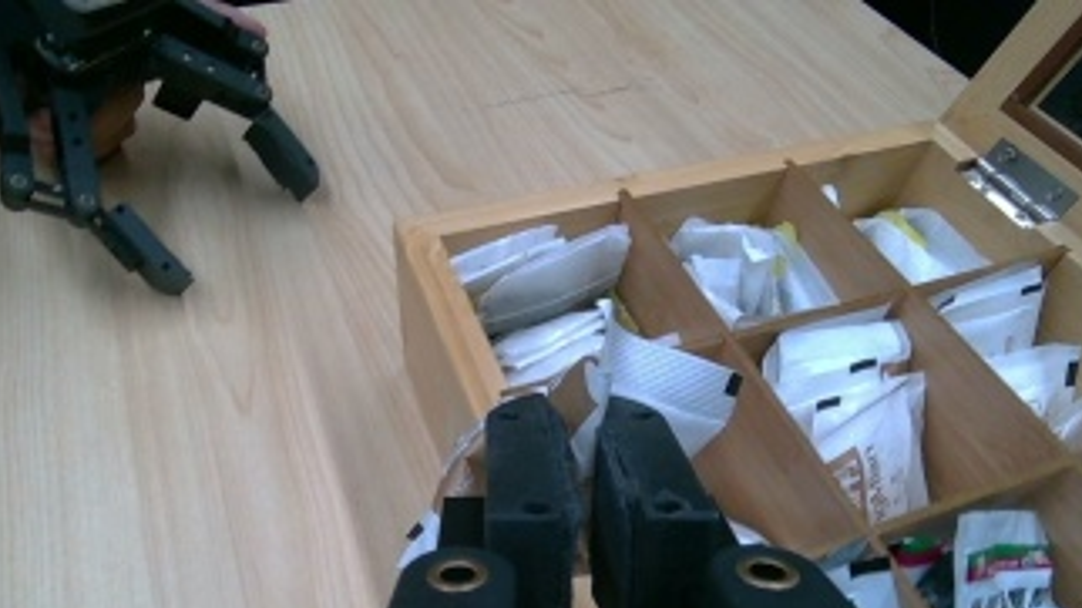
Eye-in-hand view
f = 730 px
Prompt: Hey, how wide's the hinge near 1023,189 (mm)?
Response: 19 millimeters

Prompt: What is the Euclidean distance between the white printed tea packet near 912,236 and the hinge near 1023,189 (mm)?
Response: 39 millimeters

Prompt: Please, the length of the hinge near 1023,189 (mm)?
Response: 36 millimeters

